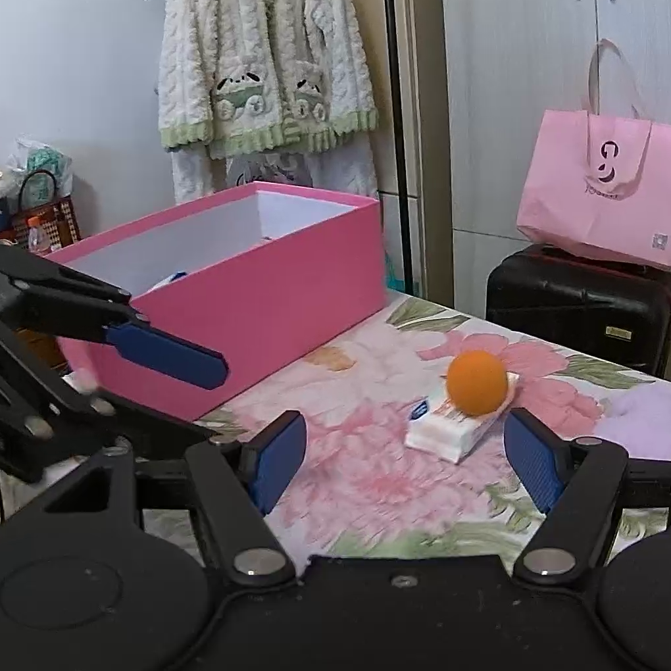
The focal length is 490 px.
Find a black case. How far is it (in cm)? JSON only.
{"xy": [612, 310], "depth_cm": 78.5}
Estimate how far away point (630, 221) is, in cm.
78.2
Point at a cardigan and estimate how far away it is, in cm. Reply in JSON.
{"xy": [262, 41], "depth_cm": 98.8}
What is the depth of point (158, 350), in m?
0.202
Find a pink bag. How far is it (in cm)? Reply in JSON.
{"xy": [605, 189], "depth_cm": 80.9}
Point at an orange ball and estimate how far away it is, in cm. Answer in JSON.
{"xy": [477, 379], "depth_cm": 29.6}
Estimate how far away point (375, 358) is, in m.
0.412
